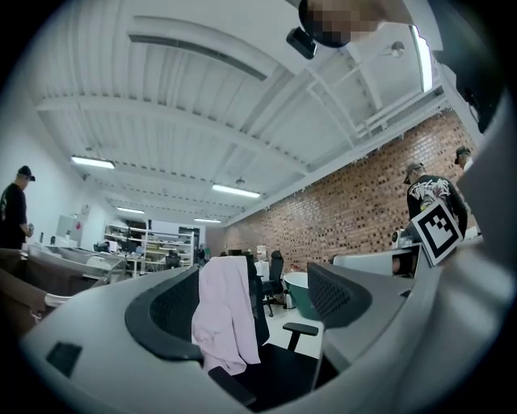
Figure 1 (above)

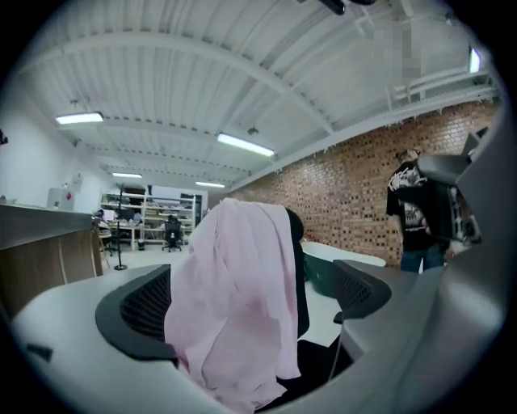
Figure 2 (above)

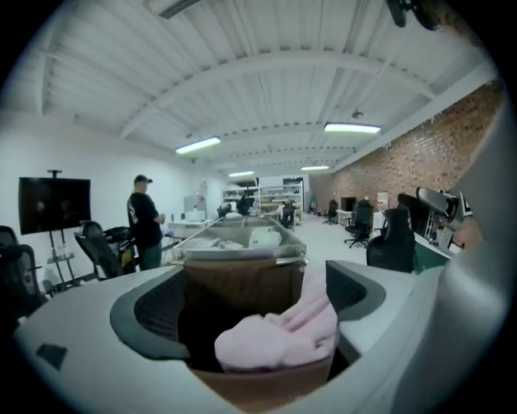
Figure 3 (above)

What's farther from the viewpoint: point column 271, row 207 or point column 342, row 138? Looks like point column 271, row 207.
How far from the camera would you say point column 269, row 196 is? Depth: 5.26 m.
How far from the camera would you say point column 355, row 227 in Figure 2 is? 1.62 m or so.
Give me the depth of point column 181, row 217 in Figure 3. I'd say 3.46 m.
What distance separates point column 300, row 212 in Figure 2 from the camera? Roughly 2.54 m.
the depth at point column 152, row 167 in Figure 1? 2.25 m, roughly.
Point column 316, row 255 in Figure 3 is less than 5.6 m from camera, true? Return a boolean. true
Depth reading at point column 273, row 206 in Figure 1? Looks like 3.51 m.
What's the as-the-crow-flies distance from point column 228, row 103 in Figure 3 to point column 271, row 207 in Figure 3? ~4.26 m
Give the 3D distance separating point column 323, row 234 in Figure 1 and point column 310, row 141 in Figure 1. 1.76 m
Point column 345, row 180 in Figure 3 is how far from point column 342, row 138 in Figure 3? It's about 1.99 m.
